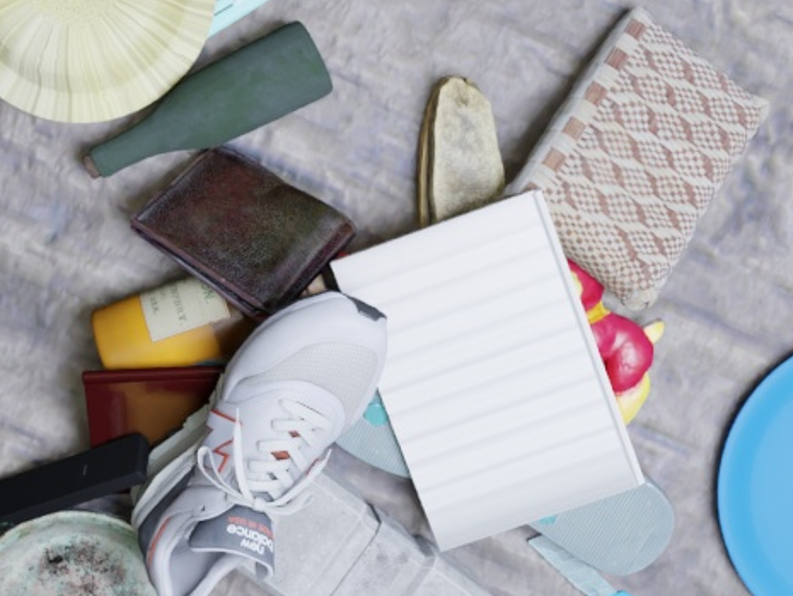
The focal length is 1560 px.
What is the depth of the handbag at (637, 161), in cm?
106.0
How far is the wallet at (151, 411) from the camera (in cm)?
104.0
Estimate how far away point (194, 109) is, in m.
1.03
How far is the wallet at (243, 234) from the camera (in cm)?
103.4
